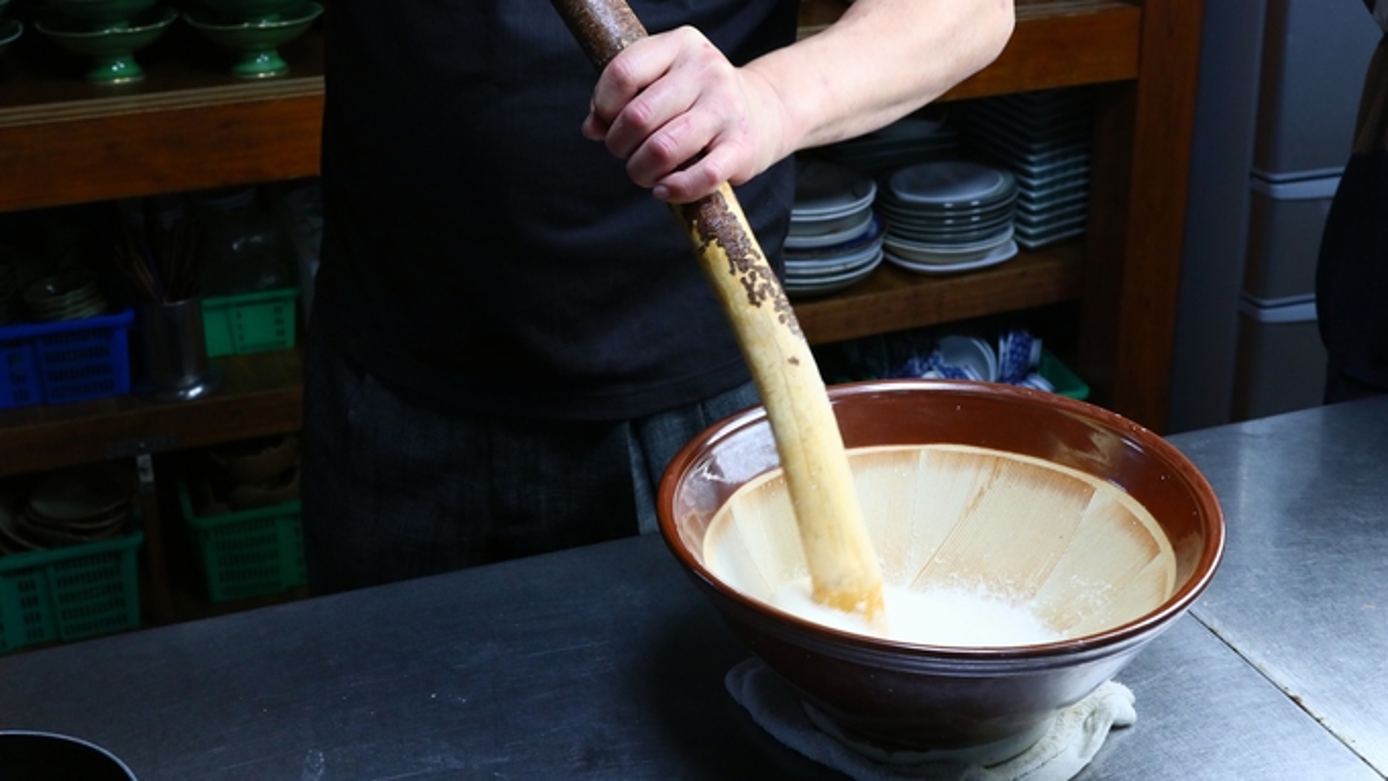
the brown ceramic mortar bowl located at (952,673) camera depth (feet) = 4.7
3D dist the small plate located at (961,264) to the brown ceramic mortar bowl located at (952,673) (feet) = 4.6
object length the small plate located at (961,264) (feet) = 0.5
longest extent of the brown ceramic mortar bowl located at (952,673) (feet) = 1.1
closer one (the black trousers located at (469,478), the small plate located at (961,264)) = black trousers
